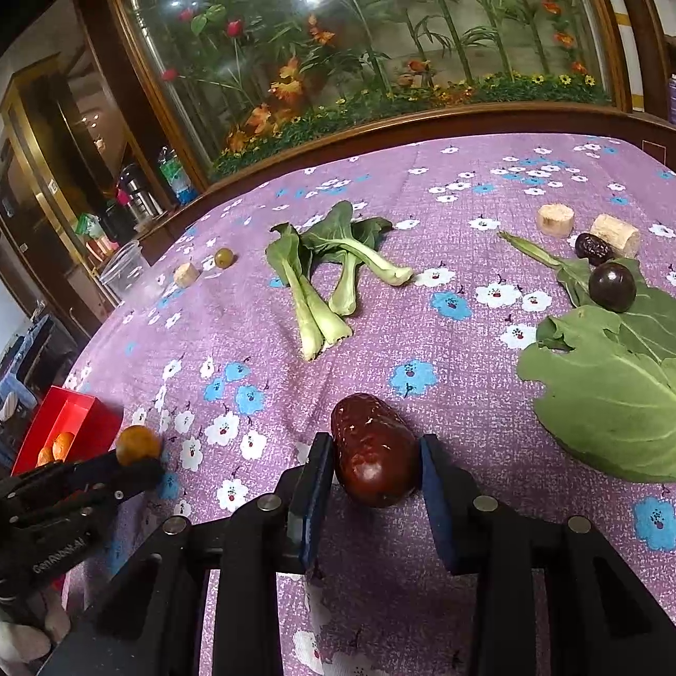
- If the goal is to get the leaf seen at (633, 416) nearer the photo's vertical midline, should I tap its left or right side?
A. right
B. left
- A
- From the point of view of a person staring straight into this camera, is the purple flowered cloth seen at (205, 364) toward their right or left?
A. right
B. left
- A
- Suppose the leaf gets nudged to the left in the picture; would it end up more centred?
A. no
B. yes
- B
